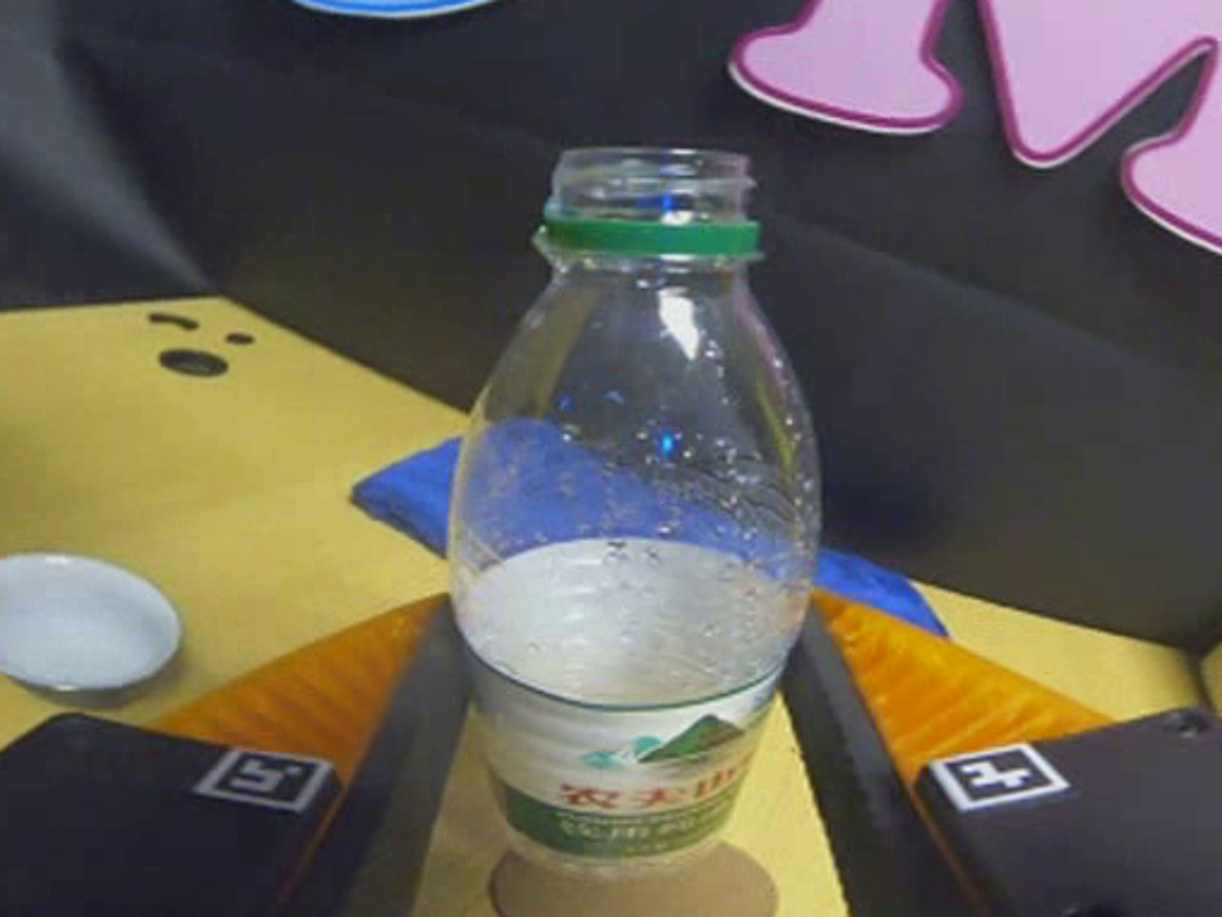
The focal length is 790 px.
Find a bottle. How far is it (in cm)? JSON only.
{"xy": [637, 493], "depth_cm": 11.0}
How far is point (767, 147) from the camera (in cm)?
45.6
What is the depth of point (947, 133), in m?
0.41
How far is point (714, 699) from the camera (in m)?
0.12
